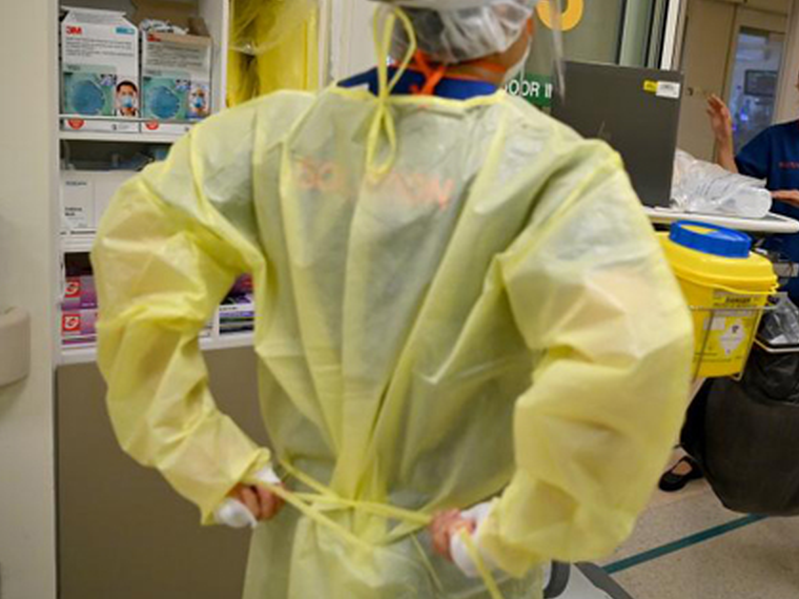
How long is it, the yellow biohazard bin at <719, 292> (metres)?

0.34 m

How far from the camera would you say the plastic bag on trolley at <771, 424> is (metres)?

2.41 m

